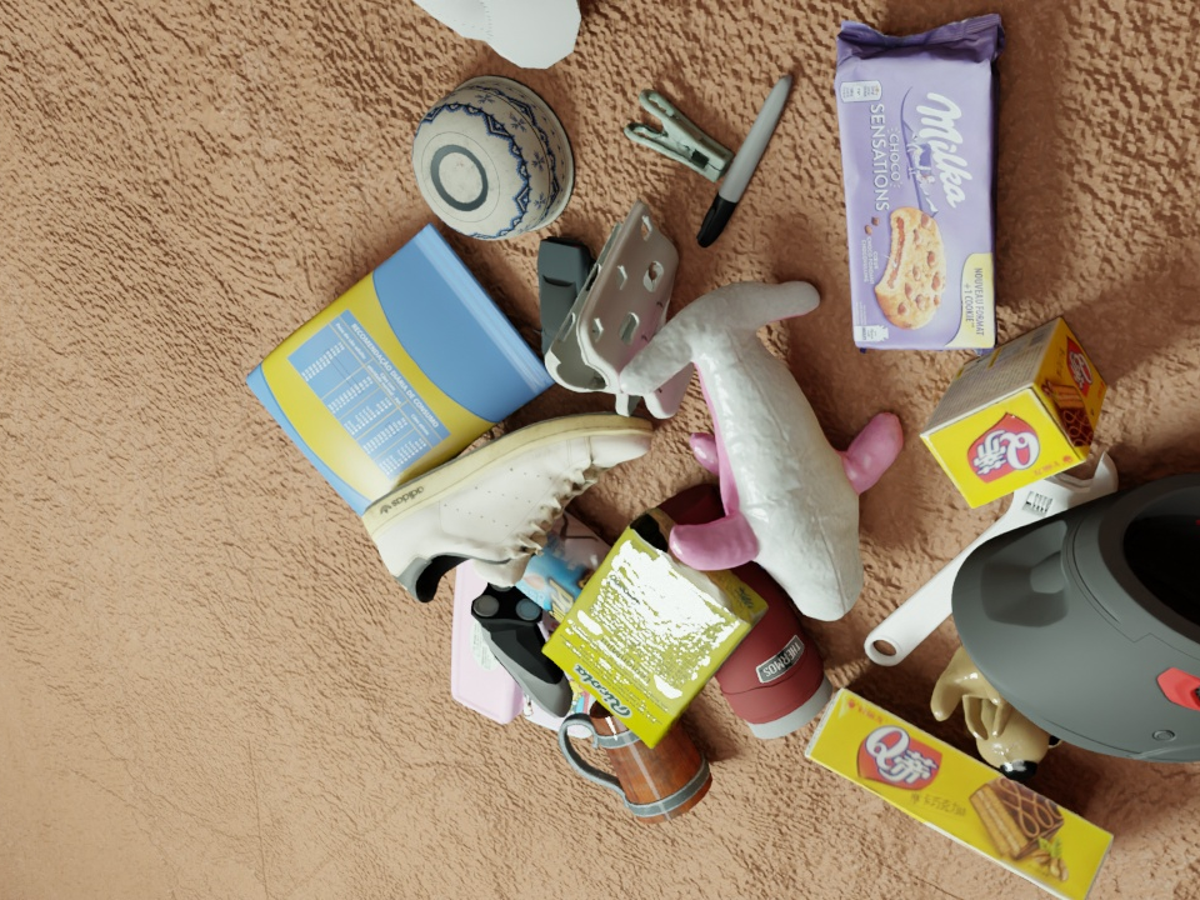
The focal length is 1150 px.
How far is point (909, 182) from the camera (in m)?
0.679
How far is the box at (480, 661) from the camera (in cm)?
106.9
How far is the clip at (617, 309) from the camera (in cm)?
81.5
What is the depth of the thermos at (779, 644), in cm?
93.0
